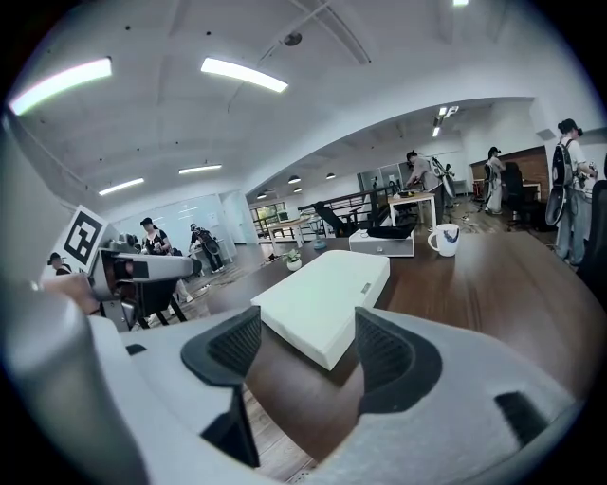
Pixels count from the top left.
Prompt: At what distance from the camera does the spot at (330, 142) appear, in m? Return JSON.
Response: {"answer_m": 2.554}

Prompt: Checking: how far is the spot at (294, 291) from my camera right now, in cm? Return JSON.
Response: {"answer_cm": 34.0}

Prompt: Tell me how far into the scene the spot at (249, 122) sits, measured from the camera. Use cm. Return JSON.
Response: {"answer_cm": 309.6}

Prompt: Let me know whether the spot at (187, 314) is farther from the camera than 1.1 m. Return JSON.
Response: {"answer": true}

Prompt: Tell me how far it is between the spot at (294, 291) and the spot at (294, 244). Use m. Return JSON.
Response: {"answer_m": 3.661}

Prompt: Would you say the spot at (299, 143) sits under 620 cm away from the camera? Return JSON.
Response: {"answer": true}

